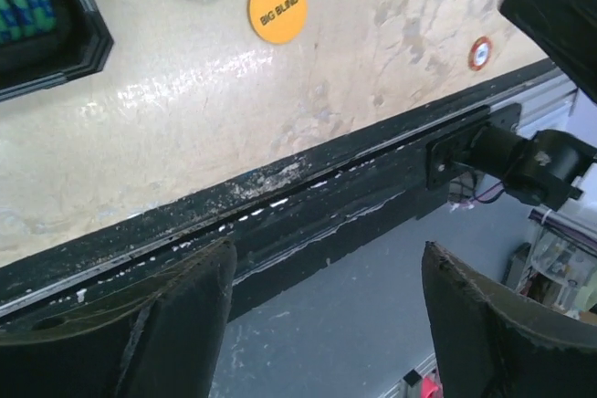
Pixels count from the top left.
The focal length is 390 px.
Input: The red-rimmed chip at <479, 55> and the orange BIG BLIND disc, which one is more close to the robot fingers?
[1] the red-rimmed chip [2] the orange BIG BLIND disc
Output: [2]
